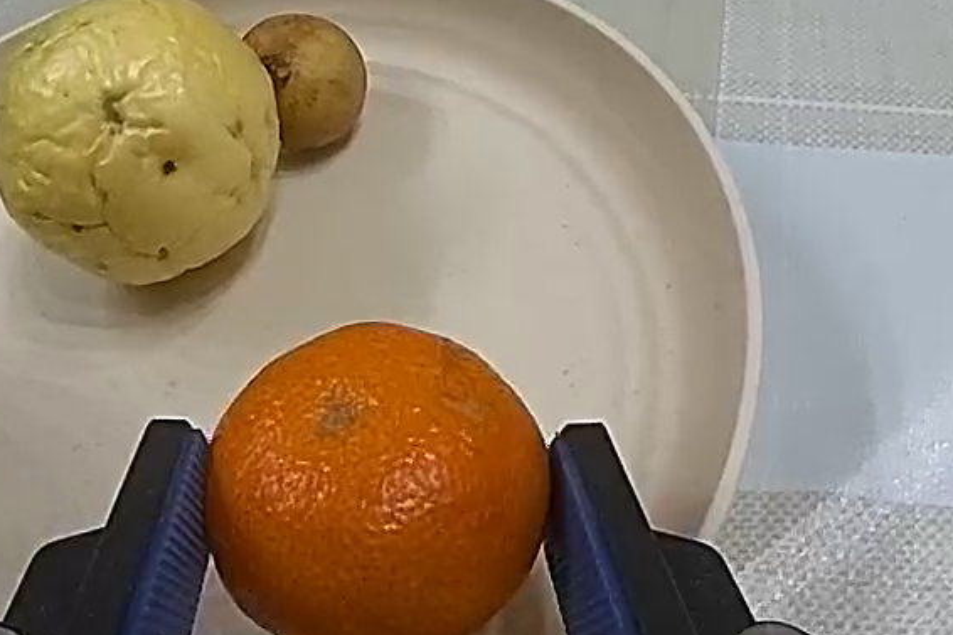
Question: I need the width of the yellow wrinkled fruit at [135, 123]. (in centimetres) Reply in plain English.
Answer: Approximately 5.1 cm.

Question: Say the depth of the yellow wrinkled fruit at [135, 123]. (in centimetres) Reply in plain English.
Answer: I'd estimate 16.1 cm.

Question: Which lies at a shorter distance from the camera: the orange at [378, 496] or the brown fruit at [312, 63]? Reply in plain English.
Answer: The orange is in front.

